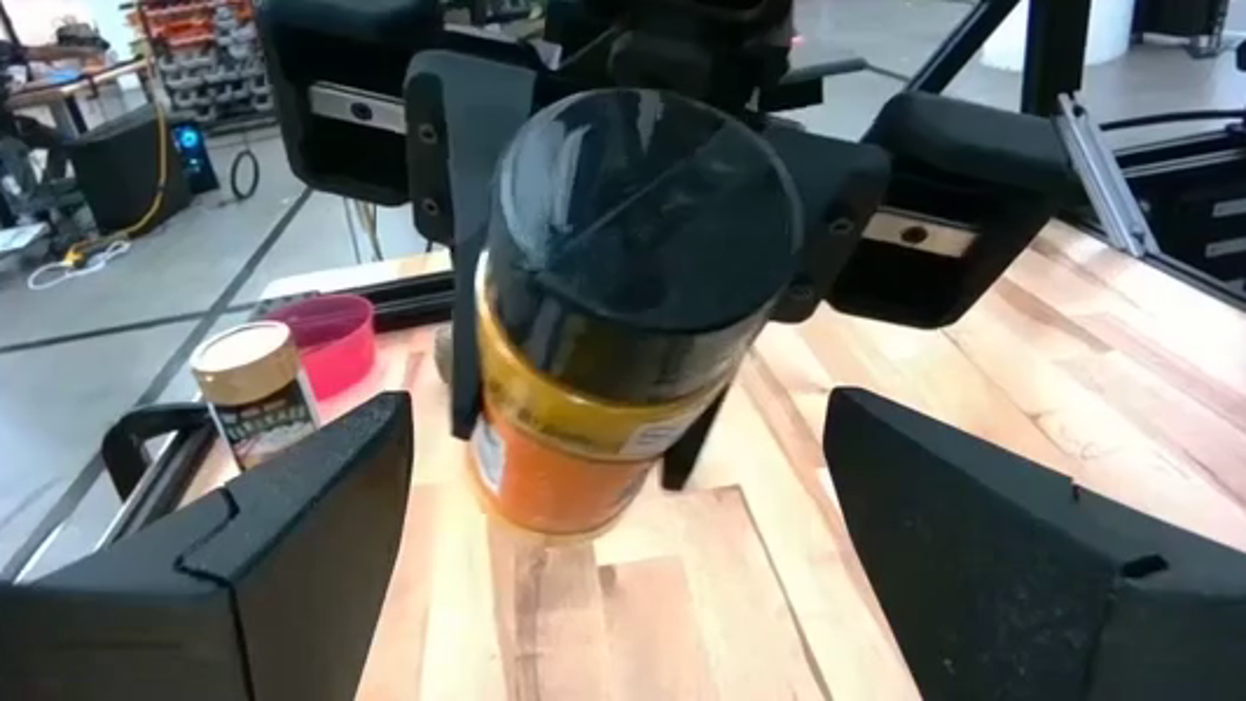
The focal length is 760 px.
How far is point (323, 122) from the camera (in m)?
0.200
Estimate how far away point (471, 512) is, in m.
0.449
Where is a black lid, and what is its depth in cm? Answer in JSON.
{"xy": [646, 199], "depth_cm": 10.5}
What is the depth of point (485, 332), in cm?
12.3
